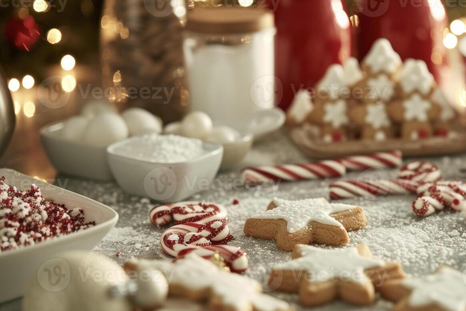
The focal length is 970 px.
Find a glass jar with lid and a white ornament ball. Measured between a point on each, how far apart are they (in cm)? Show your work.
Glass jar with lid: pixel (229, 62), depth ≈ 97.6 cm
White ornament ball: pixel (75, 307), depth ≈ 59.7 cm
Difference in the image plane ≈ 20.8 cm
Depth difference = 97.6 - 59.7 = 37.9 cm
Distance = √(difference in the image plane² + depth difference²) = √(20.8² + 37.9²) = 43.2 cm
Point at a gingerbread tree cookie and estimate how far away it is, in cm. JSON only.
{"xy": [211, 303], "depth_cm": 62.7}
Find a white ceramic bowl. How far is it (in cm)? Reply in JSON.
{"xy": [166, 173], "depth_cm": 80.5}
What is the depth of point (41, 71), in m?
1.148
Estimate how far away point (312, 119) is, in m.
0.986
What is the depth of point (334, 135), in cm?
96.8
